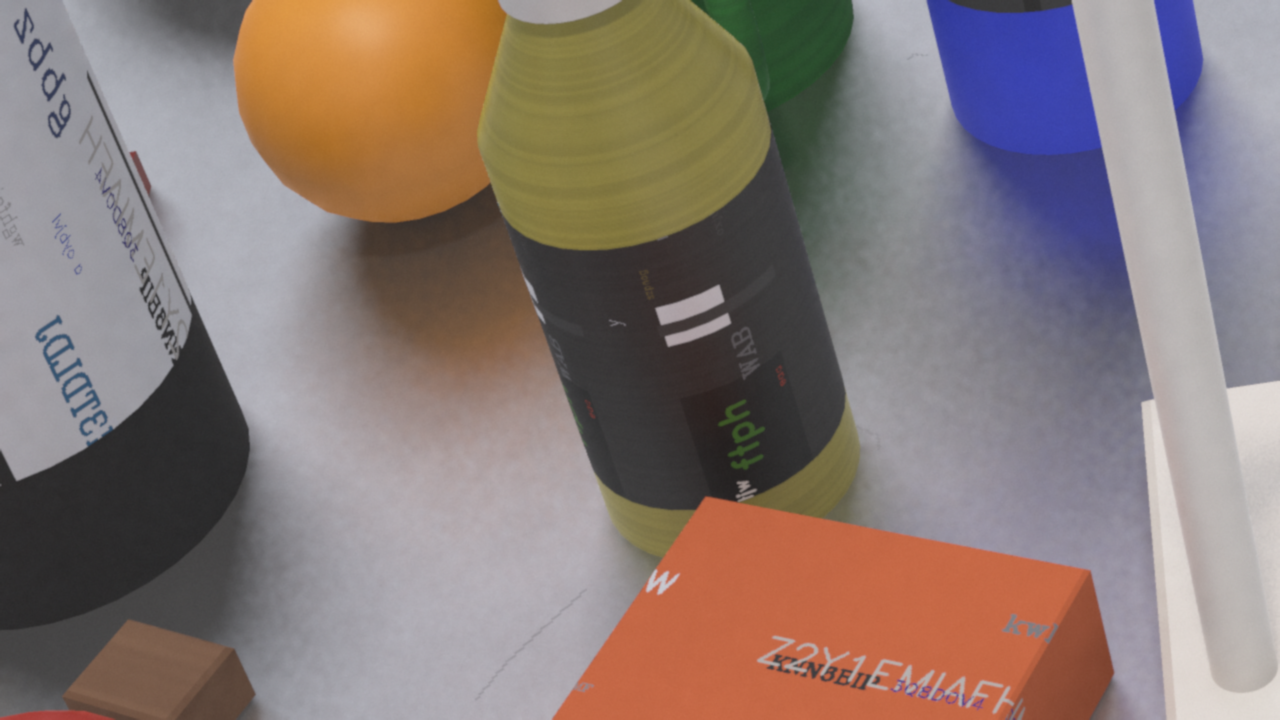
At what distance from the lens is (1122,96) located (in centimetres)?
50.6

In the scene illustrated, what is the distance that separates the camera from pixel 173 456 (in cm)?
70.5

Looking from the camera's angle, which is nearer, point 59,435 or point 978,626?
point 978,626

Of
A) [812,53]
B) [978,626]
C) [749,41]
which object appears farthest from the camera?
[812,53]

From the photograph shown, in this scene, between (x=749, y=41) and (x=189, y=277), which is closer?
(x=749, y=41)

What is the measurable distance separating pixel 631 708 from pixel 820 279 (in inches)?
6.34

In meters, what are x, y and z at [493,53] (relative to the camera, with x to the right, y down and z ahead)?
(-0.034, -0.071, 0.756)

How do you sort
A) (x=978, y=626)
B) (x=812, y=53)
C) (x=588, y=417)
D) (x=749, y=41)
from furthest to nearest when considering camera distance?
1. (x=812, y=53)
2. (x=749, y=41)
3. (x=588, y=417)
4. (x=978, y=626)

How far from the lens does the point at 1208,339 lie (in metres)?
0.539

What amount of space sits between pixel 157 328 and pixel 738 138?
0.489 ft

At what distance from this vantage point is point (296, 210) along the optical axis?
0.807 metres

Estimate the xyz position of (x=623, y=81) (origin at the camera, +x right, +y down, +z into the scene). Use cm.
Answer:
(-0.3, -5.2, 60.5)

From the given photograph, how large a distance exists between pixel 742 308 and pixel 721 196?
2.6 cm

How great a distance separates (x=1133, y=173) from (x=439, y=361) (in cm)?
26.3

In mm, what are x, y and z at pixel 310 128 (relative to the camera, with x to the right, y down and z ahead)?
(-76, -54, 752)

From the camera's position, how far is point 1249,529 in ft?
1.863

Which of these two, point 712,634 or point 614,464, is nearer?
point 712,634

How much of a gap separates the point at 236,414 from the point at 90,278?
7.1 cm

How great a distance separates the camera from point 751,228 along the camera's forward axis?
627 millimetres

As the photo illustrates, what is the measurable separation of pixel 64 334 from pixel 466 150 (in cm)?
12.4

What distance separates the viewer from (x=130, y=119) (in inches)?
33.87

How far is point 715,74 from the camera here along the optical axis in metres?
0.615

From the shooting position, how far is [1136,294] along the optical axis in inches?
21.05
